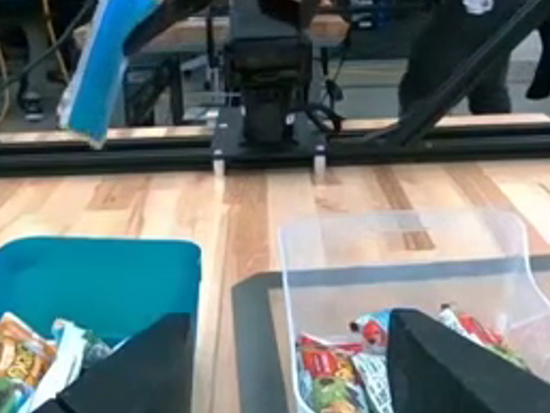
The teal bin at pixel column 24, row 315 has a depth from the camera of 421 millimeters.
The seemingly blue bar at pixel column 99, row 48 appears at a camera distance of 383 millimeters.
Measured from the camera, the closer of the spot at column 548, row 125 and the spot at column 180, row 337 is the spot at column 180, row 337.
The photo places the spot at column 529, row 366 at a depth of 409 millimeters.
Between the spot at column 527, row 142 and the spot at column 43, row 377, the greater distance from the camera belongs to the spot at column 527, row 142.
